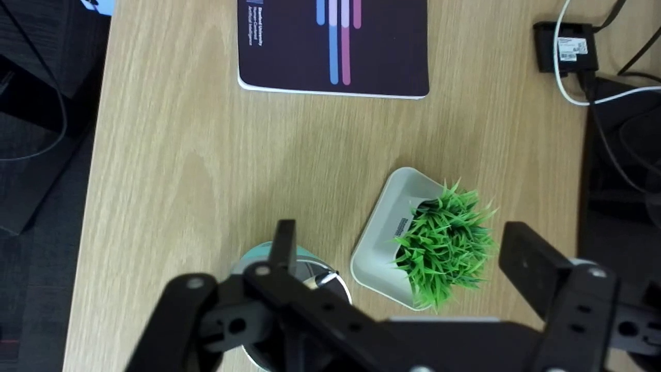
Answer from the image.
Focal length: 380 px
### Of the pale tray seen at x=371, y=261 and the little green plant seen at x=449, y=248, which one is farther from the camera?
pale tray

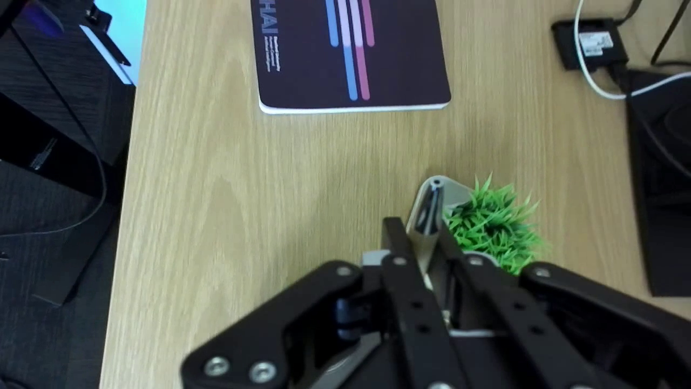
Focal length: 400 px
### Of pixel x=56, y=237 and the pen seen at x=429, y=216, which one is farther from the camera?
pixel x=56, y=237

